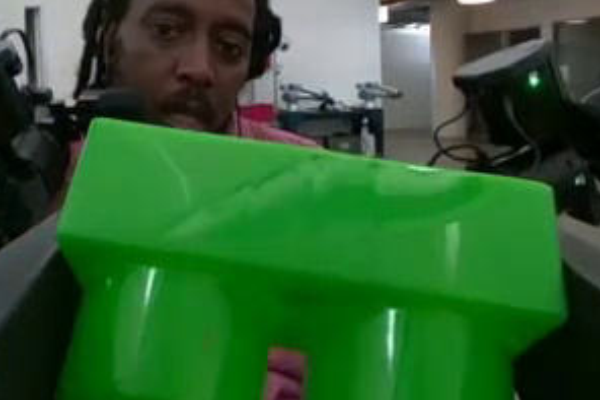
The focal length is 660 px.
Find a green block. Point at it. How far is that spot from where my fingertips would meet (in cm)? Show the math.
Where the fingertips would meet: at (286, 234), depth: about 10.9 cm
Green block: at (248, 244), depth: about 7.9 cm
Forward = object depth - fingertip depth = 7.9 - 10.9 = -3.0 cm
Right of the fingertips: about -0.7 cm
Down from the fingertips: about -0.4 cm
Distance = sqrt(forward^2 + right^2 + down^2) = sqrt((-3.0)^2 + (-0.7)^2 + (-0.4)^2) = 3.1 cm
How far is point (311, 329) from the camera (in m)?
0.082
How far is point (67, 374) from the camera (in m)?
0.081
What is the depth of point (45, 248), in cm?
8.8
